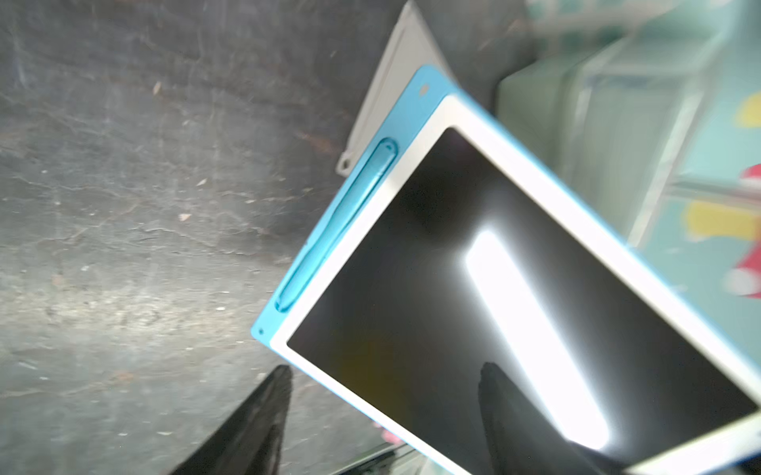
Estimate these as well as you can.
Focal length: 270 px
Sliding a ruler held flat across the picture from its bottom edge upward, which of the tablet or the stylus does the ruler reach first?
the tablet
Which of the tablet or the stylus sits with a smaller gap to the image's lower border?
the tablet
